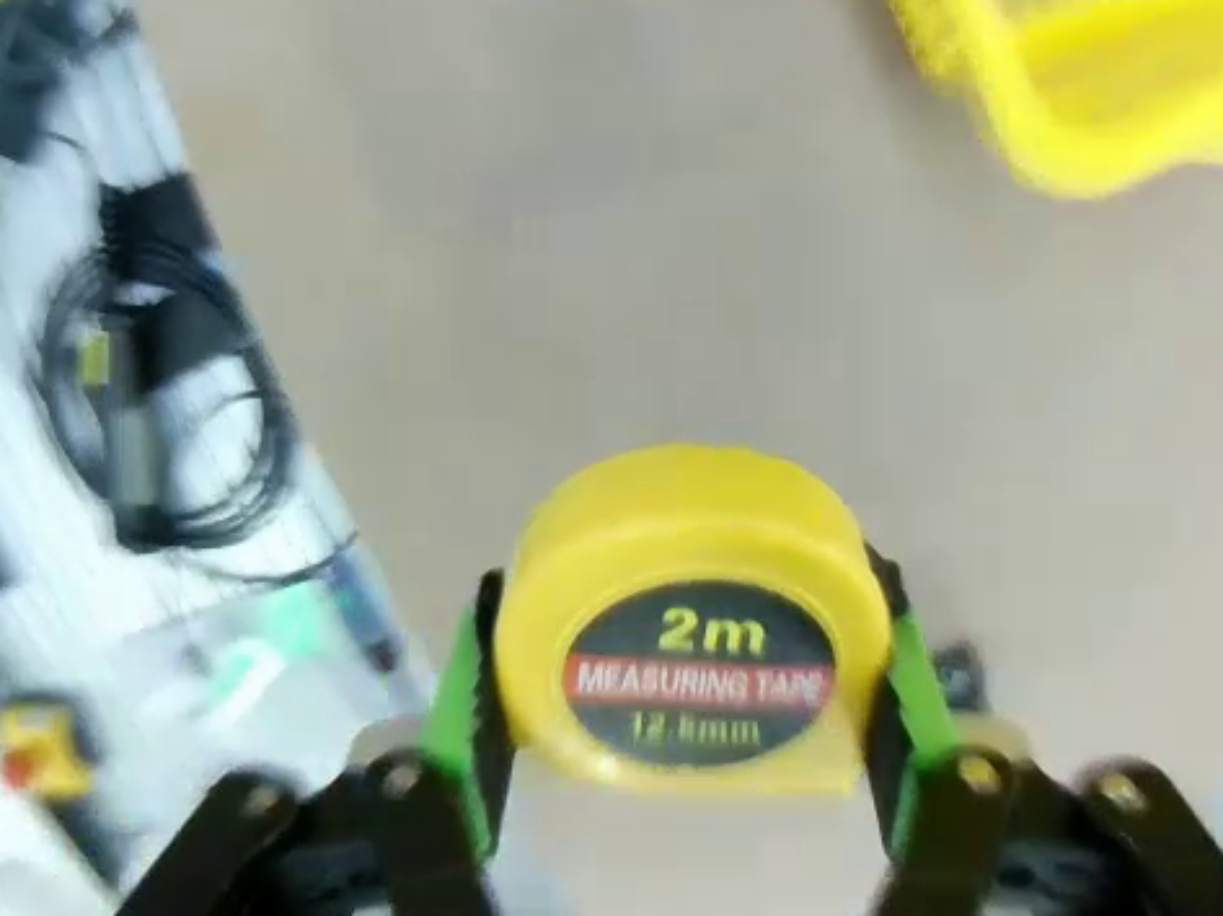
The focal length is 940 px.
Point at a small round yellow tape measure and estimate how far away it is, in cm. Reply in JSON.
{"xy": [691, 635], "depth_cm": 11.7}
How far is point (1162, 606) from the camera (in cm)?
47.9
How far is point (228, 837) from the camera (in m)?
0.085
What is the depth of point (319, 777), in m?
0.571
